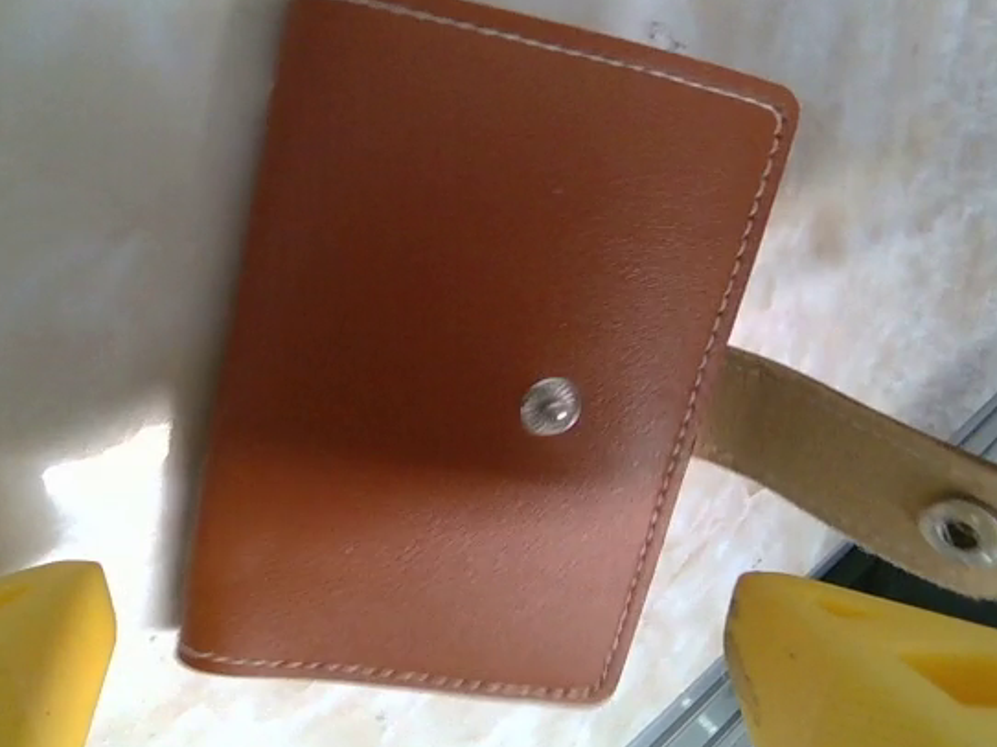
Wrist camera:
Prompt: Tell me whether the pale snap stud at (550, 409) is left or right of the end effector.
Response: right

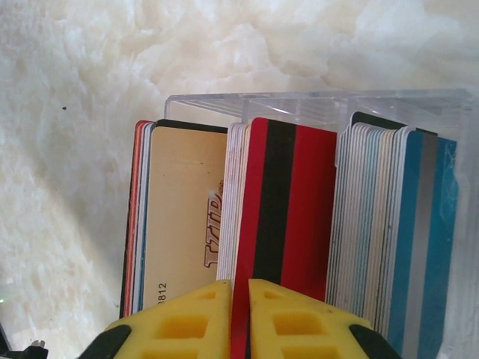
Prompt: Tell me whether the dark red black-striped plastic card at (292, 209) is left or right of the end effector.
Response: right

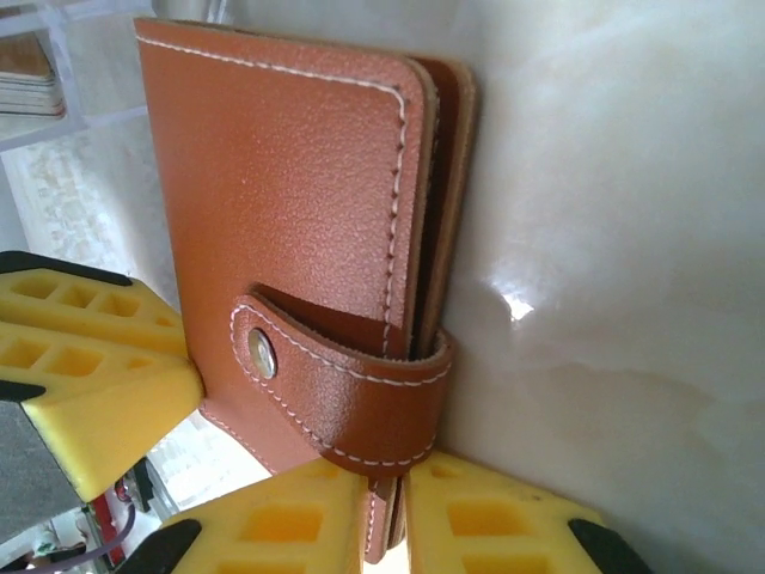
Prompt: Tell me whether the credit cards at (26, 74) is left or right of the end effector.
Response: left

